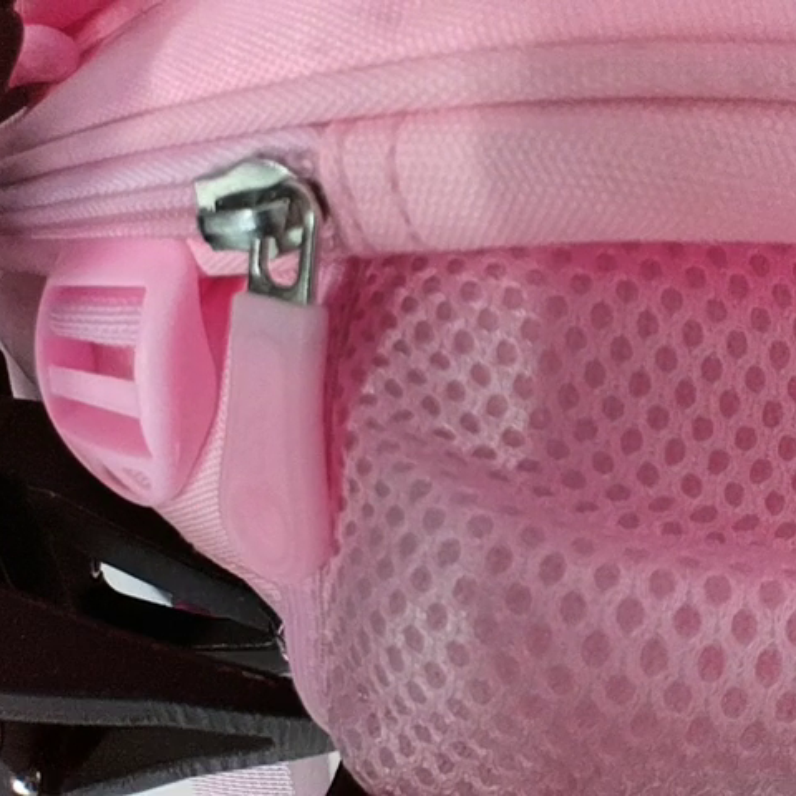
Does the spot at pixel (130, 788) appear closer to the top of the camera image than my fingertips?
no
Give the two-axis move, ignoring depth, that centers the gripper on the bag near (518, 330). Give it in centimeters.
0.9 cm right, then 6.5 cm up
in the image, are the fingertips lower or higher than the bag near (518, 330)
lower
